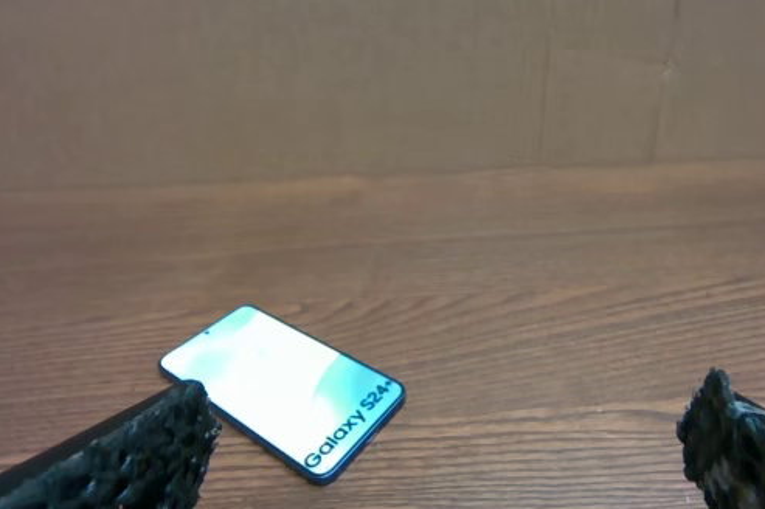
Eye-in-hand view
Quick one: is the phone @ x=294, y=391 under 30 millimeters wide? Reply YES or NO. NO
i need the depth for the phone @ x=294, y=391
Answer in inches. It's roughly 12.0 inches from the lens.
